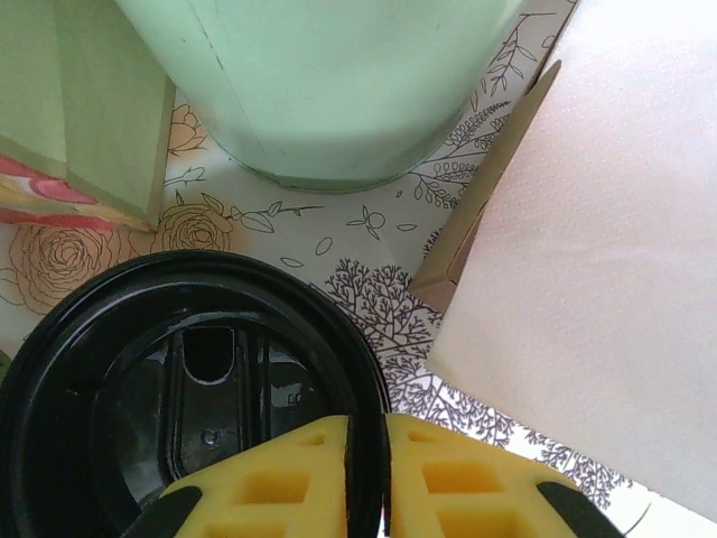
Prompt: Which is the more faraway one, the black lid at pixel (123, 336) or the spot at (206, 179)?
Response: The spot at (206, 179).

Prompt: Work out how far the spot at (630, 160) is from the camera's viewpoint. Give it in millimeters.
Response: 113 millimeters.

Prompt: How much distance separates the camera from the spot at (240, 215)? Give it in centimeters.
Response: 15.1 centimeters.

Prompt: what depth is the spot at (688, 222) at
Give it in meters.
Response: 0.110 meters.

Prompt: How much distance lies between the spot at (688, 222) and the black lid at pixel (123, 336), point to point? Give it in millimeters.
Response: 149 millimeters.

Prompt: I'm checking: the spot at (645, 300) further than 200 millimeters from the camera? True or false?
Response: False.

